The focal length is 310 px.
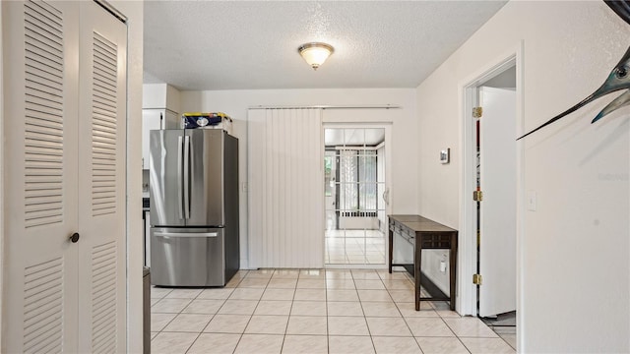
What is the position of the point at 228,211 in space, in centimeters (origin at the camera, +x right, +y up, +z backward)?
(-103, -42, -371)

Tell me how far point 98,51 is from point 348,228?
3.55m

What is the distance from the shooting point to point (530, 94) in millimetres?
1877

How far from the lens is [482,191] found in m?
2.75

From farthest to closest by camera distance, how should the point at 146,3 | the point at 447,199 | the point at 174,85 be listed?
the point at 174,85
the point at 447,199
the point at 146,3

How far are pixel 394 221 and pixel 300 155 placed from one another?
4.85 feet

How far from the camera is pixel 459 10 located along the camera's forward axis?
7.29 ft

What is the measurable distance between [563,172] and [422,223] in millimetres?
1770

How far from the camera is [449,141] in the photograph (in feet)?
10.1

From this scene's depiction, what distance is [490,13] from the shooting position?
2254mm

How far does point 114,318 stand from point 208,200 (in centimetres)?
198

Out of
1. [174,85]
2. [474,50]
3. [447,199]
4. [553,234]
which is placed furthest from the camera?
[174,85]

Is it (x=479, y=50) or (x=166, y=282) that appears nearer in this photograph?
(x=479, y=50)

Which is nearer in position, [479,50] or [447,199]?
[479,50]

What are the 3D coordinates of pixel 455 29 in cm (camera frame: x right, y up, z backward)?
(113, 119, -250)

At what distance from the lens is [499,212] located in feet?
9.03

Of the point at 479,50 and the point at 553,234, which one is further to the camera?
the point at 479,50

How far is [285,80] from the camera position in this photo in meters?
3.85

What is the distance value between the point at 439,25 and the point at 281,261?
10.7ft

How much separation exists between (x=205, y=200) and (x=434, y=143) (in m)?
2.67

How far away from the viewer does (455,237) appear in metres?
2.82

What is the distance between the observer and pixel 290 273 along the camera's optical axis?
408 centimetres

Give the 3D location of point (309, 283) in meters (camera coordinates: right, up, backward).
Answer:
(-0.06, -1.27, -3.70)
